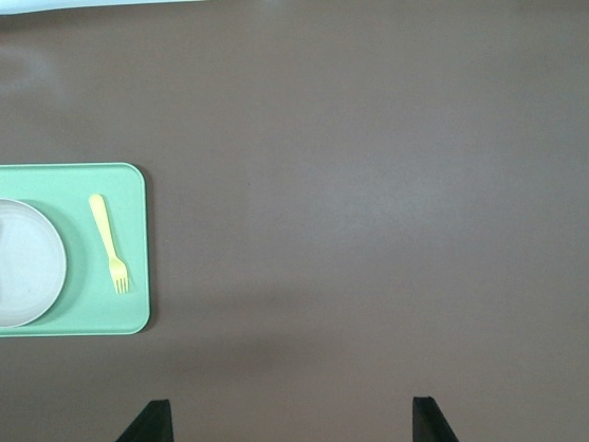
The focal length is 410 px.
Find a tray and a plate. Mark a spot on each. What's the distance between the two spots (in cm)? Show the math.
Tray: at (88, 307), depth ≈ 63.7 cm
Plate: at (22, 269), depth ≈ 63.2 cm
Offset in the image plane ≈ 11.7 cm
Depth offset = 63.7 − 63.2 = 0.5 cm
Distance = √(offset in the image plane² + depth offset²) = √(11.7² + 0.5²) = 11.7 cm
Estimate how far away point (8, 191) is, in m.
0.631
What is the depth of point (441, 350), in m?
0.643
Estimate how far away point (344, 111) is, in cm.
62.8
